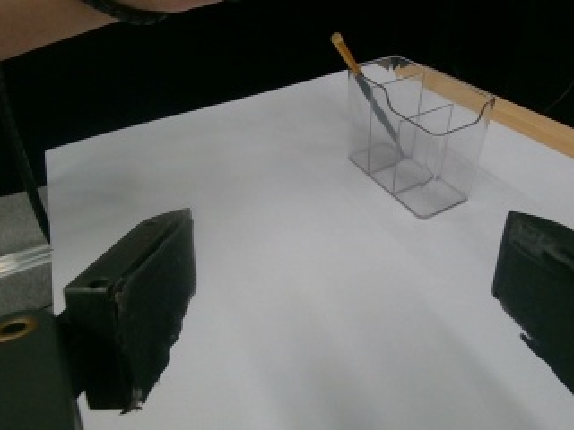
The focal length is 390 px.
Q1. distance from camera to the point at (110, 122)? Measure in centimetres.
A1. 123.4

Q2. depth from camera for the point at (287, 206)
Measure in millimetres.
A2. 377

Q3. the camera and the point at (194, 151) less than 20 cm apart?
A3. No.

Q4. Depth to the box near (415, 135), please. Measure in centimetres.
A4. 30.8

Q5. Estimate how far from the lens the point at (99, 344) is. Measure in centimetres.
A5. 6.4

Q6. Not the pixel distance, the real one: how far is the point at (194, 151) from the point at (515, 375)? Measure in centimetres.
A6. 39.2

